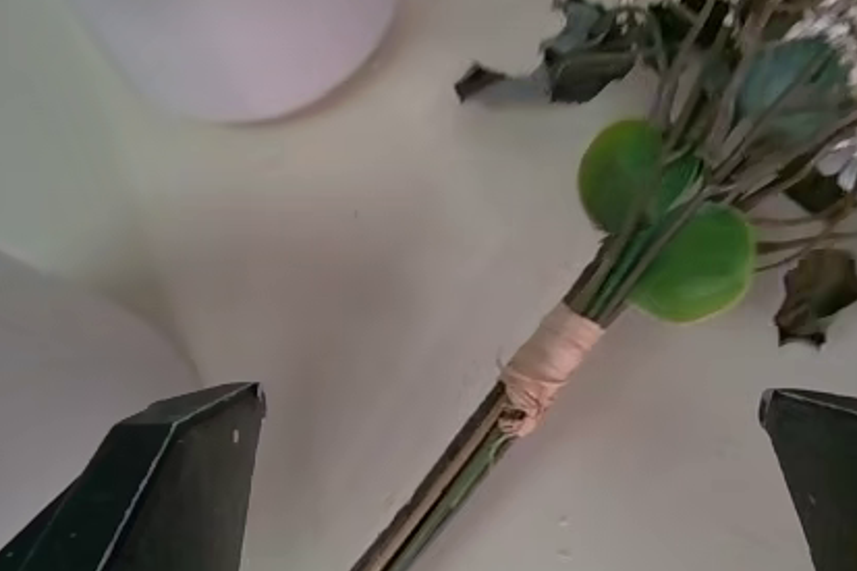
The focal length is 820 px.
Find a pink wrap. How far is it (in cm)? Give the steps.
Location: (546, 360)
Edge pixels: (517, 353), (560, 385)
Size in pixels = √((560 - 517)² + (385 - 353)²) = 54 px
Real size ≈ 1.1 cm
Distance = focal length · real size / size in pixels = 820 · 1.1 / 54 = 16.7 cm
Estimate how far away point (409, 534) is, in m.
0.184
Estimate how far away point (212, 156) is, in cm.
21.1
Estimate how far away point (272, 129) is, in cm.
21.2
